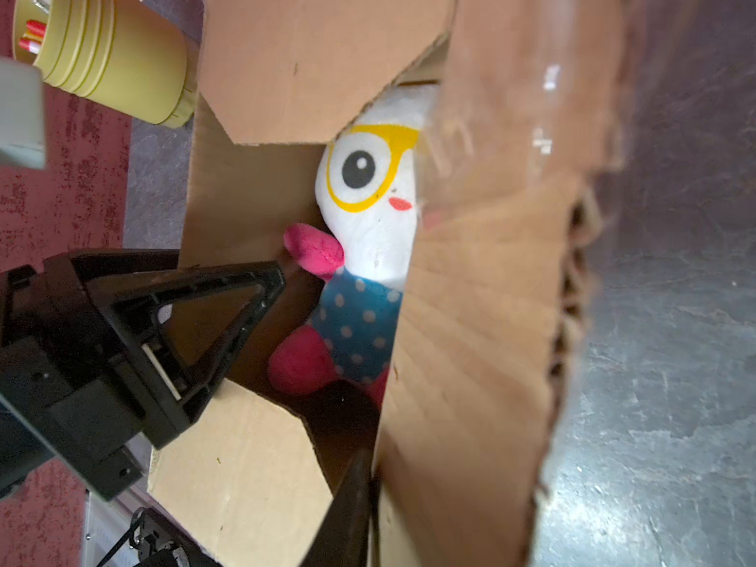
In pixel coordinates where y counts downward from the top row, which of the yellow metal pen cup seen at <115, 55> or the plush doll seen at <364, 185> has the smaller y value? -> The yellow metal pen cup
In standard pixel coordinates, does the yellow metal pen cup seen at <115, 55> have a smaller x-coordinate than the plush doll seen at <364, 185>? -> Yes
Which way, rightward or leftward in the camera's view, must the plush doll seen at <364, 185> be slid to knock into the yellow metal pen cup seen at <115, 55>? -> Leftward
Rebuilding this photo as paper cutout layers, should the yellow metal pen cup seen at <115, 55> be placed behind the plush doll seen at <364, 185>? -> Yes
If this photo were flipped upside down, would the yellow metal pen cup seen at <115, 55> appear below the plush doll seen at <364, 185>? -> Yes
